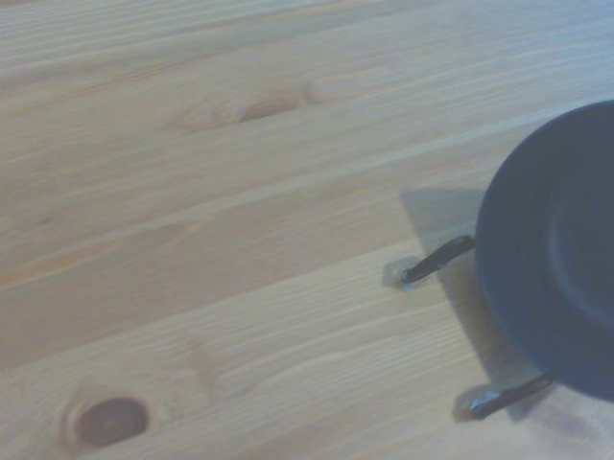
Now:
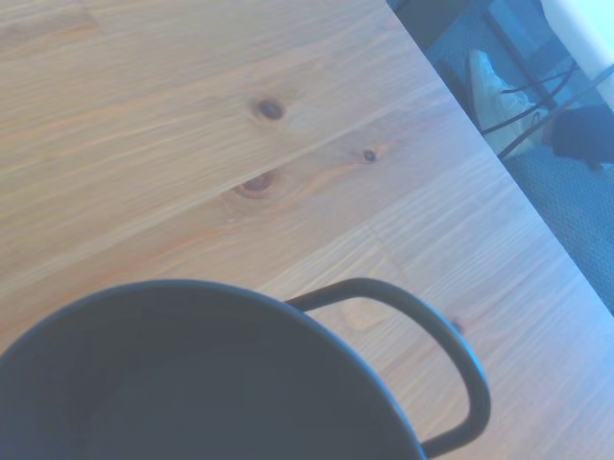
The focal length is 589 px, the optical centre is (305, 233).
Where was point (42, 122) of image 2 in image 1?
[500, 35]
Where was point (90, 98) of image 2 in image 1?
[530, 22]
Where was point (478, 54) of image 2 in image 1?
out of view
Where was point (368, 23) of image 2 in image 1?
out of view
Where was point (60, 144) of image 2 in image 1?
[510, 50]
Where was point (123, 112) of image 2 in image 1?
[551, 34]
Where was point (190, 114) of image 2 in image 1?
[597, 40]
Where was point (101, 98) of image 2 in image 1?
[537, 23]
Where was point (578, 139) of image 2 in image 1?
out of view
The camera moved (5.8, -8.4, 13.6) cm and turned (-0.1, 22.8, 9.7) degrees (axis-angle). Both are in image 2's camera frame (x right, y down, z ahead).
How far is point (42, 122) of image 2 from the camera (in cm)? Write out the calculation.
In image 1: (500, 35)
Lens distortion: small
Corrected for the turn = (500, 35) rotated by (0.1, -22.8, -9.7) degrees = (225, 32)
Parallax in x = 225 - 42 = 183 px
Pixels from centre = 225 - 305 = -80 px
Depth = (focal length × move right - pixels from centre × move ahead) / parallax = (589 × 5.8 - (-80) × 13.6) / 183 = (3416.2 - (-1088)) / 183 = 4504.2 / 183 = 24.6 cm
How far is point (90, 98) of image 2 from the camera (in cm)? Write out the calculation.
In image 1: (530, 22)
Lens distortion: small
Corrected for the turn = (530, 22) rotated by (0.1, -22.8, -9.7) degrees = (251, 19)
Parallax in x = 251 - 90 = 161 px
Pixels from centre = 251 - 305 = -54 px
Depth = (focal length × move right - pixels from centre × move ahead) / parallax = (589 × 5.8 - (-54) × 13.6) / 161 = (3416.2 - (-734.4)) / 161 = 4150.6 / 161 = 25.8 cm
